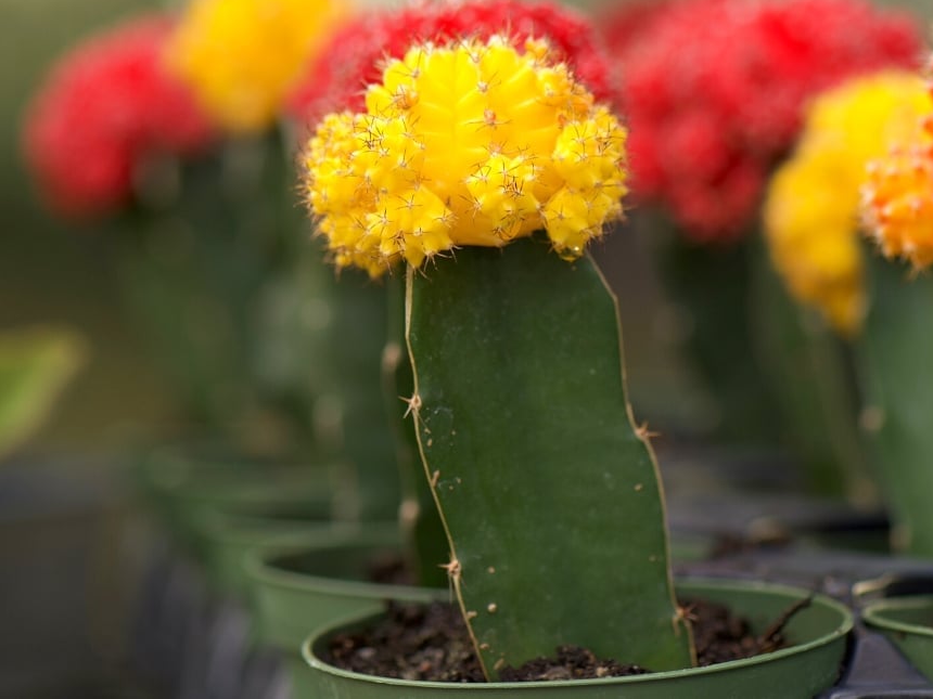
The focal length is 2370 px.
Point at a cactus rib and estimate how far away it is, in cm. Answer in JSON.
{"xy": [539, 458], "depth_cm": 32.9}
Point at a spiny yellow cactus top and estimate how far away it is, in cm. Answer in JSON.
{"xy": [464, 157], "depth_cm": 31.5}
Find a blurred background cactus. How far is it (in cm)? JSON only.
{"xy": [905, 328], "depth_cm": 41.5}
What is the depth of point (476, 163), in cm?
31.5
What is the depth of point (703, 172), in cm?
50.1
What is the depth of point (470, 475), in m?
0.326
